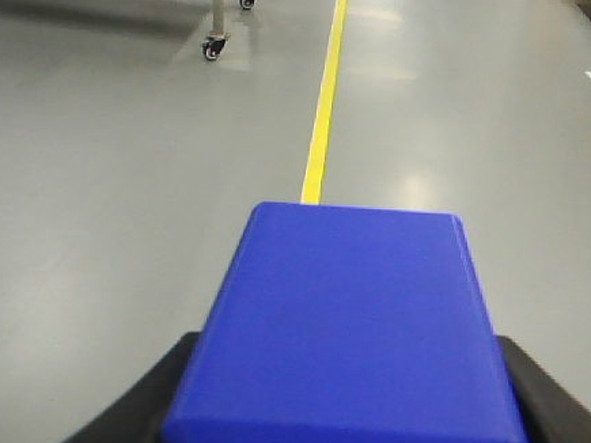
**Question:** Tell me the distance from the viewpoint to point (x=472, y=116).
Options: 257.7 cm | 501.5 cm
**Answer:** 257.7 cm

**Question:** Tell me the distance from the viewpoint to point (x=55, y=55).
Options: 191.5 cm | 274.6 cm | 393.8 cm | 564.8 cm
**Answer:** 274.6 cm

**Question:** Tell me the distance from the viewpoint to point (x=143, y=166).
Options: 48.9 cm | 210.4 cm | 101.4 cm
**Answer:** 210.4 cm

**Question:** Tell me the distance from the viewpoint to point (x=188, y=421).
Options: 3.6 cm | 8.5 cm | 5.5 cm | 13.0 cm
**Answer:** 8.5 cm

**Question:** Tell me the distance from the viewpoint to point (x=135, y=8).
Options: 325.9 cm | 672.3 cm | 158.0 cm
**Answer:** 325.9 cm

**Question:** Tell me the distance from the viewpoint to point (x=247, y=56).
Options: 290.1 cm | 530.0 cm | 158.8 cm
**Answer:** 290.1 cm

